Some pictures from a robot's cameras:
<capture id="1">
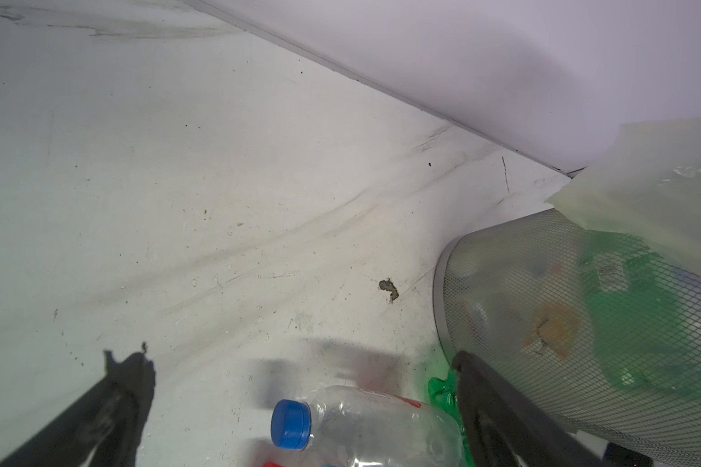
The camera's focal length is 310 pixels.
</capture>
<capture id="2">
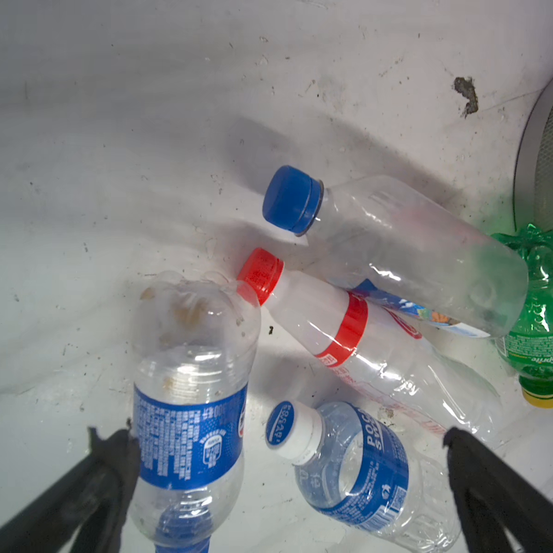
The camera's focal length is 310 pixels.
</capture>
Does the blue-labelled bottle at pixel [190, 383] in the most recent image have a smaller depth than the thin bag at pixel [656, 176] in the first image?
Yes.

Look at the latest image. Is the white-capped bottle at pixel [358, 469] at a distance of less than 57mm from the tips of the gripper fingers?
No.

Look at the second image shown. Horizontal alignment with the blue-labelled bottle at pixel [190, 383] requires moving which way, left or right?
Left.

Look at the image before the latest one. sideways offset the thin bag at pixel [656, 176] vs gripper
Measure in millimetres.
258mm to the right.

